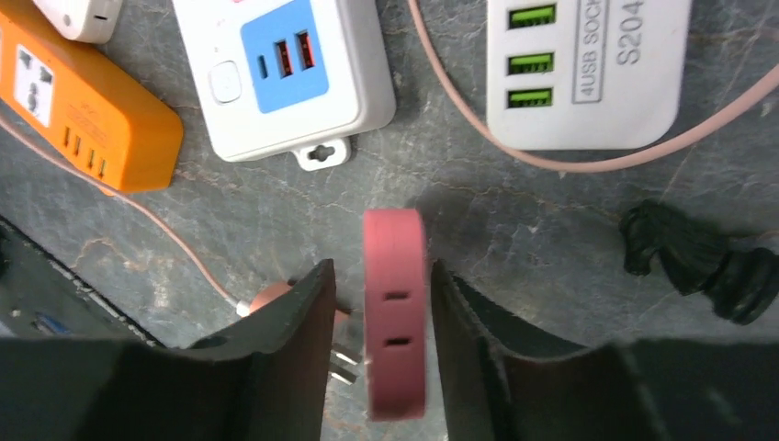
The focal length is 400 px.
1. Operator question: is the white power strip at x=585, y=55 on the right of the gripper? Yes or no?
Yes
2. Check the distance from my fingertips to the white plug at x=82, y=18. No need to be exact.
About 21 cm
3. The white power strip at x=585, y=55 — how far ahead of the fingertips along the approach axis? No need to be exact.
About 2 cm
